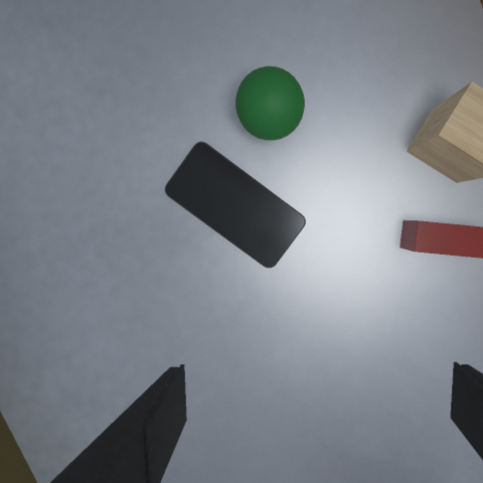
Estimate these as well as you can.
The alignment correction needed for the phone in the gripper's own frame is 5.9 centimetres to the left and 4.4 centimetres up.
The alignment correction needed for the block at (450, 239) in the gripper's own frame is 15.4 centimetres to the right and 1.1 centimetres up.
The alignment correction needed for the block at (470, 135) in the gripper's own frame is 15.1 centimetres to the right and 10.4 centimetres up.
